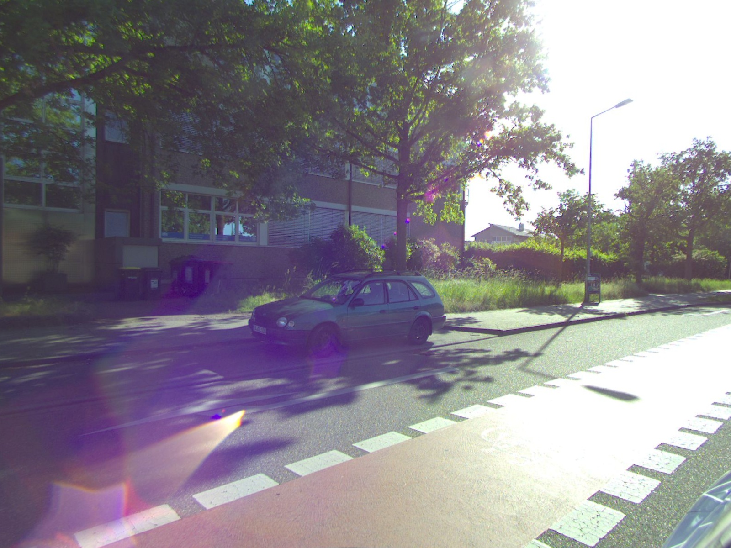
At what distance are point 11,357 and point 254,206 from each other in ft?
18.2

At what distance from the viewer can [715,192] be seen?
3838 centimetres

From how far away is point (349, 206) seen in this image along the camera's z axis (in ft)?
83.0

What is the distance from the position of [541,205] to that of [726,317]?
1141cm

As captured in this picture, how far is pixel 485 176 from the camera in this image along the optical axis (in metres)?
18.6

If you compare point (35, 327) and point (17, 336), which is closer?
point (17, 336)

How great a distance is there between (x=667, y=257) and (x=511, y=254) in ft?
169

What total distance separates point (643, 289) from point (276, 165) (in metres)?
24.4

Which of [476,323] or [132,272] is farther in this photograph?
[132,272]

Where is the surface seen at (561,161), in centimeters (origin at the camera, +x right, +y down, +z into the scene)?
(739, -407, 1726)

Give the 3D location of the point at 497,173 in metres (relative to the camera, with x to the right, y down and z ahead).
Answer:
(5.35, -3.95, 18.56)

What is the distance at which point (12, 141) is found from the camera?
1285 cm

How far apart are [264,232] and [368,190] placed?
716cm

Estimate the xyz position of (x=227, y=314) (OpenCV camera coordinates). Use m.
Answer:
(-3.57, 1.01, 11.60)

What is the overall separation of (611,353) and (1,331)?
11139 mm

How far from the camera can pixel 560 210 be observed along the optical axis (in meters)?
24.7

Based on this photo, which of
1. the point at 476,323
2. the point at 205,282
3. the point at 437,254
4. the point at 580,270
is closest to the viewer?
the point at 476,323

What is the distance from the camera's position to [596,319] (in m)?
14.6

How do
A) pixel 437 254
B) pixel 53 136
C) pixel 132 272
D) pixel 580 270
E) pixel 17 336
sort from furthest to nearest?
pixel 580 270 → pixel 437 254 → pixel 132 272 → pixel 17 336 → pixel 53 136

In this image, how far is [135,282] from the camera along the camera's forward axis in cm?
1423

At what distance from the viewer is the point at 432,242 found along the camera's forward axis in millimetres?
30186

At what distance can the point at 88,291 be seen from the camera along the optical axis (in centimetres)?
1393

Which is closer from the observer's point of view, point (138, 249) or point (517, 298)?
point (138, 249)
